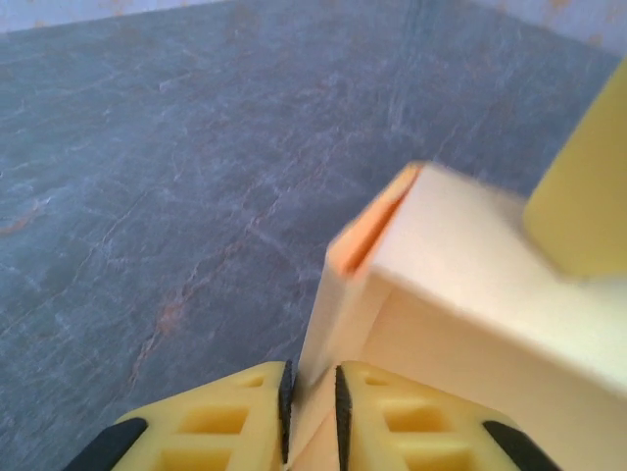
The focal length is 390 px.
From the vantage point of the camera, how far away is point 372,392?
2.87 inches

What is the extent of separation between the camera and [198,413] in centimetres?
6.9

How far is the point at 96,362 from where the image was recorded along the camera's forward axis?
5.95 inches

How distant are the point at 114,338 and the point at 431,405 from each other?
13.7 cm

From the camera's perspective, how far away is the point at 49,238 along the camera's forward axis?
0.622 ft

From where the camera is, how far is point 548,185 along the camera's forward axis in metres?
0.07

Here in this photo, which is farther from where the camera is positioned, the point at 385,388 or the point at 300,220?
the point at 300,220

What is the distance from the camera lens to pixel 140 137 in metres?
0.25

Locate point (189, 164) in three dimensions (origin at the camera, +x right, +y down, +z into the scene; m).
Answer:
(-0.074, -0.045, 0.238)

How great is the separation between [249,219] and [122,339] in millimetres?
86

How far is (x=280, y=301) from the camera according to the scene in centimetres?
17.8

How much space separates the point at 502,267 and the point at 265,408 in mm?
52

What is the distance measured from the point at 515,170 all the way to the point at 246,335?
218 mm

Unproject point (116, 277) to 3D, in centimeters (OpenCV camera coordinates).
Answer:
(-9.0, 1.9, 17.9)

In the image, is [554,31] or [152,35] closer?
[152,35]

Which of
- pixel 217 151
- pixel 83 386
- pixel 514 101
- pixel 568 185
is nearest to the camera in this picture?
pixel 568 185

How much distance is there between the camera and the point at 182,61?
0.33m
